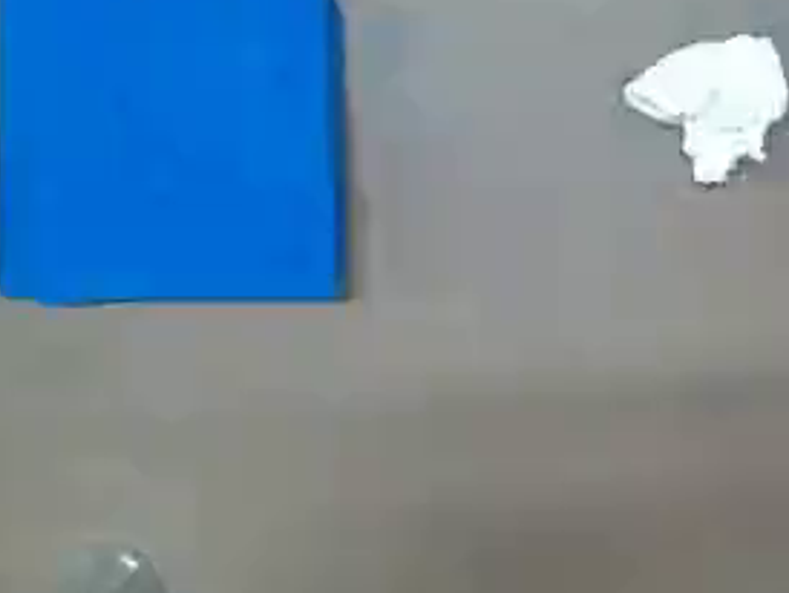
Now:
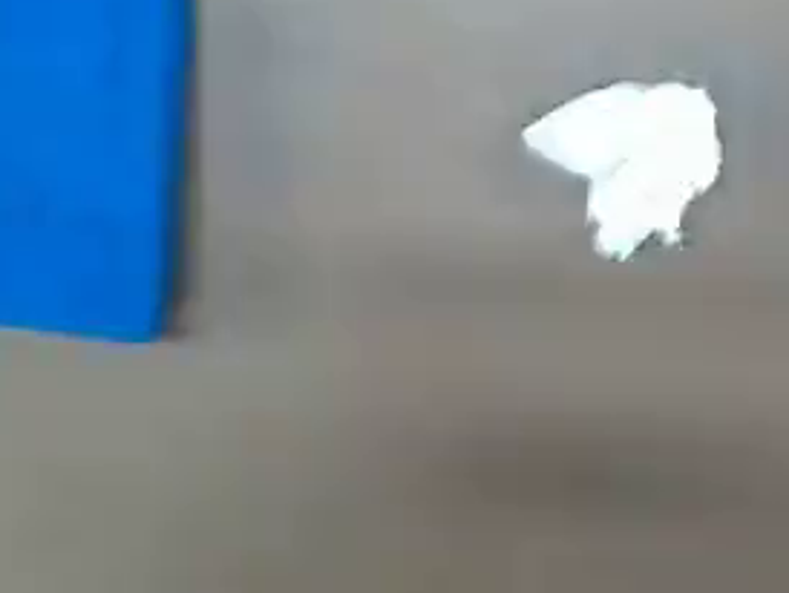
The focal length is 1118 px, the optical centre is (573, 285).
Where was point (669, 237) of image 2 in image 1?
[755, 160]
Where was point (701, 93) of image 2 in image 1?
[766, 42]
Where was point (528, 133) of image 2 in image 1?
[627, 90]
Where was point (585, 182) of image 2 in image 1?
[679, 127]
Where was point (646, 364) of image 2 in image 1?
[744, 277]
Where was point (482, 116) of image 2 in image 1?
[585, 83]
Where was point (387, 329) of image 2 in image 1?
[523, 270]
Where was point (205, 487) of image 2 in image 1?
[381, 424]
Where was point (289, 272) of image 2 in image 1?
[437, 230]
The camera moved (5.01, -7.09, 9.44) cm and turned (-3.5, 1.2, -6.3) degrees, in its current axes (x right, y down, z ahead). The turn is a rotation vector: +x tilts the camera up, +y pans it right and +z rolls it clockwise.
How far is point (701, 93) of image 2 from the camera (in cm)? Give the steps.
Same point in image 1: (766, 42)
Lens distortion: small
With the camera's turn undone = (766, 42) rotated by (3.5, -1.2, 6.3) degrees = (774, -8)
Parallax in y = -8 - 93 = -101 px
Pixels from centre = -8 - 285 = -293 px
Depth = (focal length * move down - pixels from centre * move ahead) / parallax = (1118 * (-7.09) - (-293) * 9.44) / (-101) = (-7926.62 - (-2765.92)) / (-101) = -5160.7 / (-101) = 51.1 cm
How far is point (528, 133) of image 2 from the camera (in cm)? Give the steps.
Same point in image 1: (627, 90)
Lens distortion: small
With the camera's turn undone = (627, 90) rotated by (3.5, -1.2, 6.3) degrees = (629, 25)
Parallax in y = 25 - 133 = -108 px
Pixels from centre = 25 - 285 = -260 px
Depth = (focal length * move down - pixels from centre * move ahead) / parallax = (1118 * (-7.09) - (-260) * 9.44) / (-108) = (-7926.62 - (-2454.4)) / (-108) = -5472.22 / (-108) = 50.7 cm
